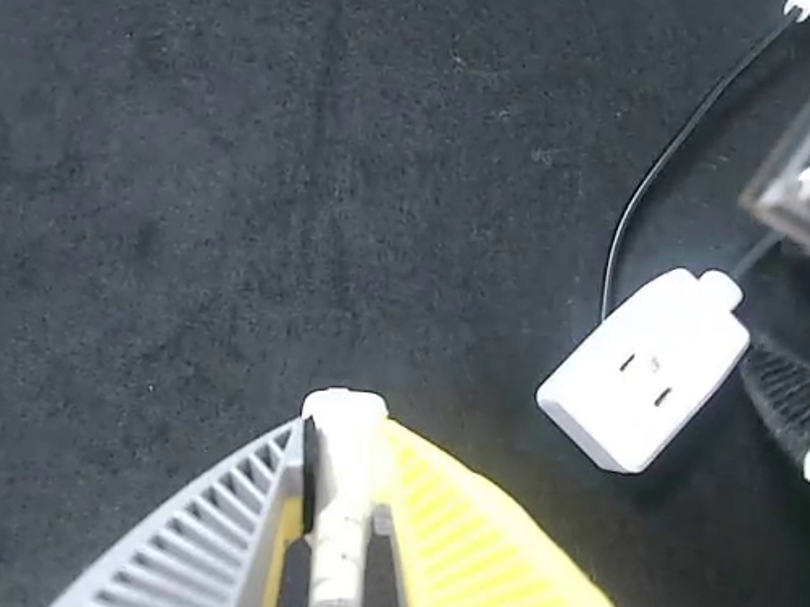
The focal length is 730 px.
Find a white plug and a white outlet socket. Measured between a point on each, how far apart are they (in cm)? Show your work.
White plug: at (339, 506), depth ≈ 12.6 cm
White outlet socket: at (646, 389), depth ≈ 18.4 cm
Gap in the image plane ≈ 7.7 cm
Depth gap = 18.4 - 12.6 = 5.8 cm
Straight-line distance = √(gap in the image plane² + depth gap²) = √(7.7² + 5.8²) = 9.6 cm
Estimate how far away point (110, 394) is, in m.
0.220
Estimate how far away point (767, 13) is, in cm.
22.8
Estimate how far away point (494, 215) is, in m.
0.221
